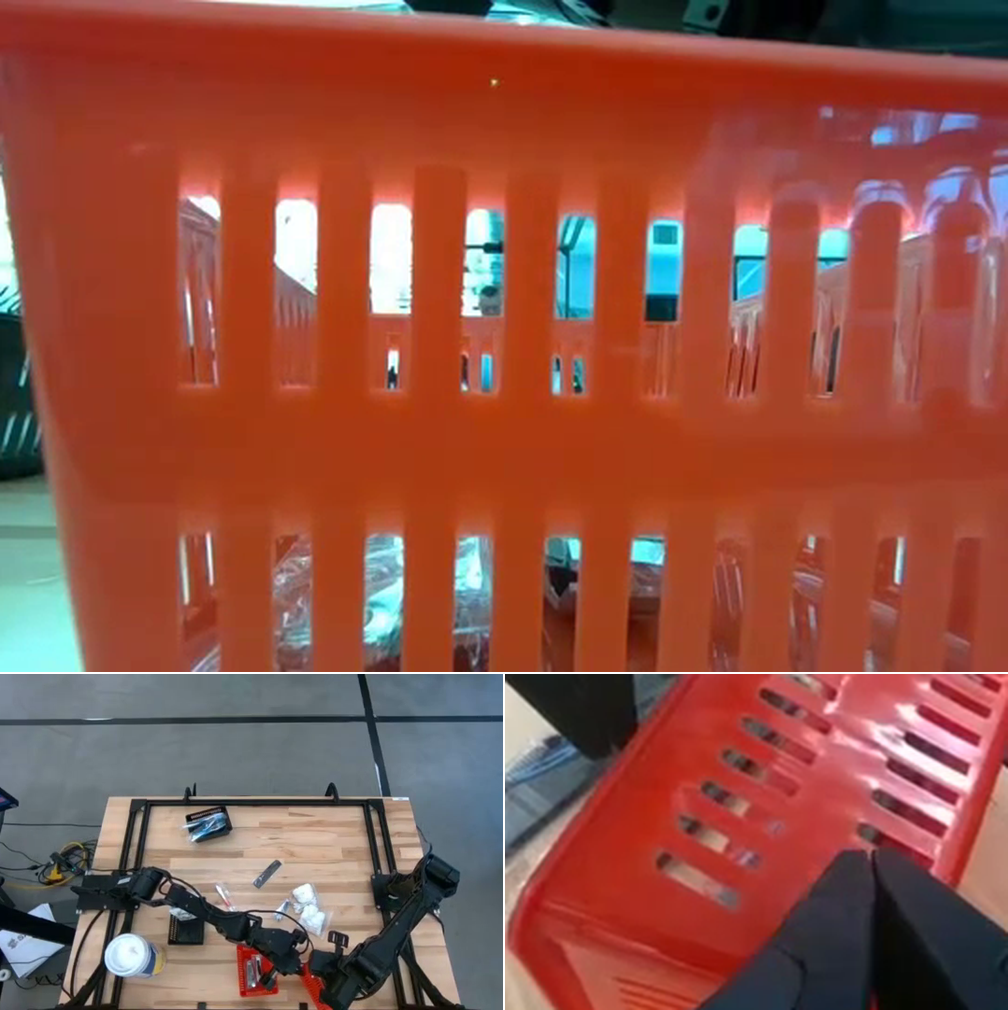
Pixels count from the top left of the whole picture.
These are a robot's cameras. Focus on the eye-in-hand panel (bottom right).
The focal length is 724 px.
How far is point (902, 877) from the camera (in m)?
0.093
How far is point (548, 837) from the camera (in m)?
0.237
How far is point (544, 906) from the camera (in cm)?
10.2
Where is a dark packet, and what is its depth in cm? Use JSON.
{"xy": [541, 795], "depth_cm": 24.8}
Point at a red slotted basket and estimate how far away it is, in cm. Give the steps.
Position in the image: (830, 730)
Edge pixels: (678, 677), (954, 884)
Apparent span = √((954 - 678)² + (884 - 677)²) = 345 px
Physical span ≈ 5.8 cm
Depth = focal length × physical span / apparent span = 724 × 5.8 / 345 = 12.2 cm
